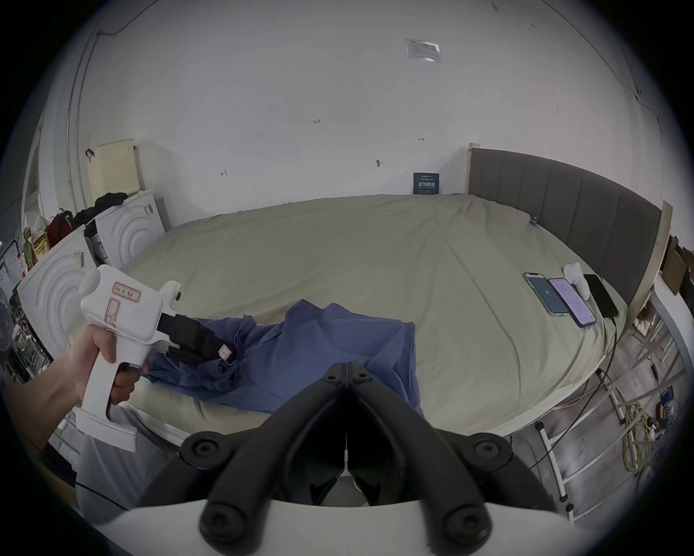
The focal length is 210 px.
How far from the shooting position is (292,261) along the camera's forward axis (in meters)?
0.505

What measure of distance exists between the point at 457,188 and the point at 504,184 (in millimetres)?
467

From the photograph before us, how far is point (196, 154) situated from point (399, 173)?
137.7 centimetres

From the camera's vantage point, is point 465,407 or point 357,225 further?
point 357,225

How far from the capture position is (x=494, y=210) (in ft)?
2.364

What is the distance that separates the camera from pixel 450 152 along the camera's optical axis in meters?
1.050

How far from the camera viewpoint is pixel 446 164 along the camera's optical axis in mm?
1095

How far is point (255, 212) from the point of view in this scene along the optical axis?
40.18 inches

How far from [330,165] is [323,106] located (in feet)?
1.233

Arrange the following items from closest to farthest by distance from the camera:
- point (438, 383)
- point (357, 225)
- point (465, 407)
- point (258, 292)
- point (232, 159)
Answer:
point (465, 407) → point (438, 383) → point (258, 292) → point (357, 225) → point (232, 159)

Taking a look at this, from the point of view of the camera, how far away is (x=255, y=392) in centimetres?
22.3

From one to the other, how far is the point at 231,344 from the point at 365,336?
205 mm

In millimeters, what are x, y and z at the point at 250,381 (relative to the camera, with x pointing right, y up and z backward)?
(-130, -138, -234)

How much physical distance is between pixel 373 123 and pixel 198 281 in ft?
3.889

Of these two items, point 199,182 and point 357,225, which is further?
point 199,182

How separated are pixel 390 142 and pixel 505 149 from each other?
0.874 m

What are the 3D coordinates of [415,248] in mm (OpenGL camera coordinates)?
(178, 78, -513)

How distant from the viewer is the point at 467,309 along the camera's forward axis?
0.324m

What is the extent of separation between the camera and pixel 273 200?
1216 mm

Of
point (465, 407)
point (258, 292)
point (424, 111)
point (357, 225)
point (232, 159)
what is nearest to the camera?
point (465, 407)

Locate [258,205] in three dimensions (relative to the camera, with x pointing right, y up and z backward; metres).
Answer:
(-0.589, 0.484, -1.228)

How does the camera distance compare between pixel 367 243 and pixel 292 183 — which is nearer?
pixel 367 243

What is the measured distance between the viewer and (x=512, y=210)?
2.238ft
